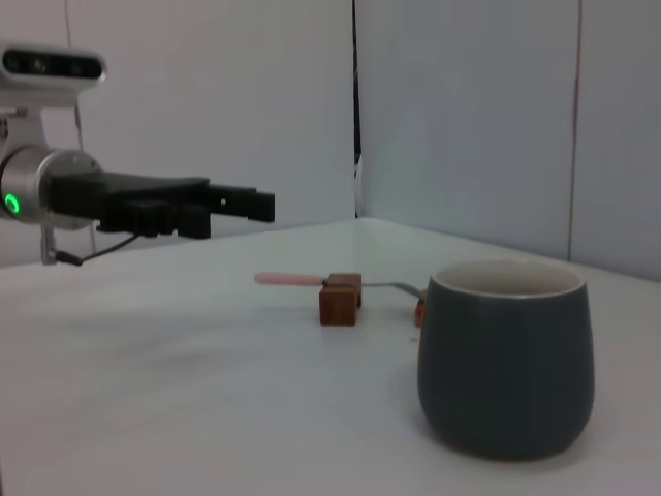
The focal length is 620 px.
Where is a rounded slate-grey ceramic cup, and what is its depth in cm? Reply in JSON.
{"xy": [506, 362], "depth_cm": 30.4}
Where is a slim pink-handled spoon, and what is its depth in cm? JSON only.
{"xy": [283, 279], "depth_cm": 57.6}
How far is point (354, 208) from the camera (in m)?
1.03
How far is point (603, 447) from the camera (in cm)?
33.6
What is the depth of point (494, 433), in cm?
31.4
